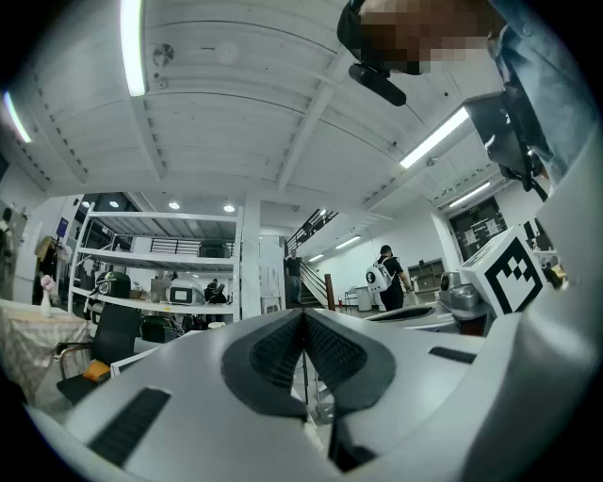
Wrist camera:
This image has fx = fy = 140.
Operator: how far away is the spot at column 334, row 148 from the staircase at column 309, row 289
(A) 8.99 m (B) 36.62 m (C) 4.45 m (D) 18.14 m
Robot: (C)
Operator: Say which is nearer to the lens: the spot at column 246, row 130 or the staircase at column 309, row 289.
(A) the spot at column 246, row 130 (B) the staircase at column 309, row 289
Robot: (A)
Operator: Estimate the camera's range to the spot at column 251, row 176.
(A) 1.11 m (B) 0.32 m (C) 2.06 m (D) 0.60 m
Robot: (C)
Operator: Need the closer of the spot at column 334, row 148 and the spot at column 404, row 176 to the camera.
(A) the spot at column 334, row 148 (B) the spot at column 404, row 176
Robot: (A)
Operator: is the spot at column 318, row 205 further away than 6 m from cam
(A) Yes (B) No
Robot: (B)
Operator: Tell me how far into the scene the spot at column 382, row 128 sits, measured from the camera.
(A) 1.39 m (B) 2.16 m (C) 5.27 m (D) 3.38 m
Robot: (A)
